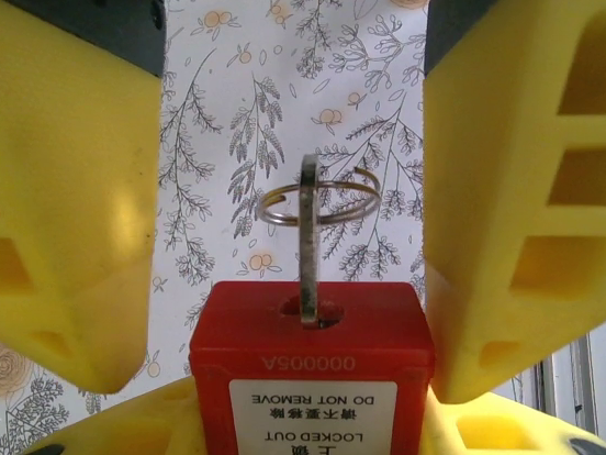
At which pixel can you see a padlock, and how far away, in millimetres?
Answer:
(312,397), 67 millimeters
